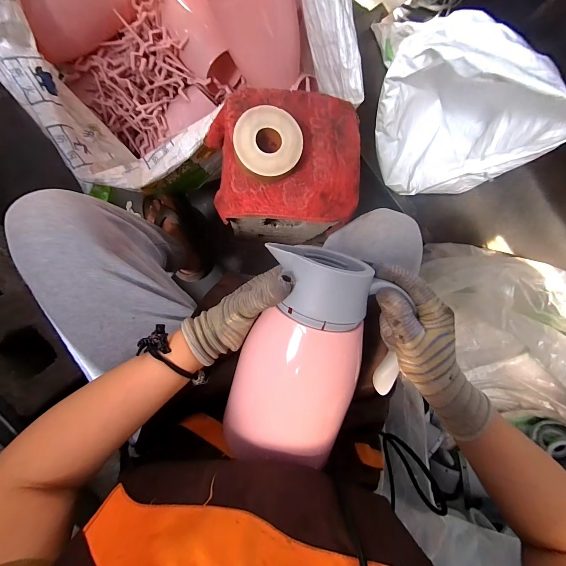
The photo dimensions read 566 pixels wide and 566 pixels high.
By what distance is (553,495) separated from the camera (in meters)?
0.25

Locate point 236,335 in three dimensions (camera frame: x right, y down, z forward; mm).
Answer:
(-48, 54, 286)

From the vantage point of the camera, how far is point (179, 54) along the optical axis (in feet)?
1.79

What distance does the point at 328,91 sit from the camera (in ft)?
1.75

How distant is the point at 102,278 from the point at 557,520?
513 millimetres

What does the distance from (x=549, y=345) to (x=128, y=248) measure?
702mm

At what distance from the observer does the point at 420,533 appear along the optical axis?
45.8 centimetres

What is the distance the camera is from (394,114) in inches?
23.78

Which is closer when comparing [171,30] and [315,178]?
[315,178]

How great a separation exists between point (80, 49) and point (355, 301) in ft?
2.13

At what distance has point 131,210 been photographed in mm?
780

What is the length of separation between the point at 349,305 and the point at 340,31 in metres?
0.44

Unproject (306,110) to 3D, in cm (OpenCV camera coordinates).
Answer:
(3.7, -27.1, 43.6)

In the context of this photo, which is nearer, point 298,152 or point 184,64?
point 298,152

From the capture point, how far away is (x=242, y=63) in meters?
0.52

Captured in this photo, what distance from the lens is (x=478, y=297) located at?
621 millimetres

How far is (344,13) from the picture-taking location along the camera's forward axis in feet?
1.37

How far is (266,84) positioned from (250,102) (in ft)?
0.57

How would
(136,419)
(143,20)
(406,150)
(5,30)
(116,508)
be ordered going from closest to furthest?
(116,508), (136,419), (5,30), (143,20), (406,150)

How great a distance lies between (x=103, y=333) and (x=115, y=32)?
0.57 m

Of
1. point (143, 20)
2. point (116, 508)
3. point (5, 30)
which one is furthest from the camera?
point (143, 20)

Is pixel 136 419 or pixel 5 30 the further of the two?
pixel 5 30

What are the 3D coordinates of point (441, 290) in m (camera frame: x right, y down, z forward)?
(0.346, 0.016, 0.607)
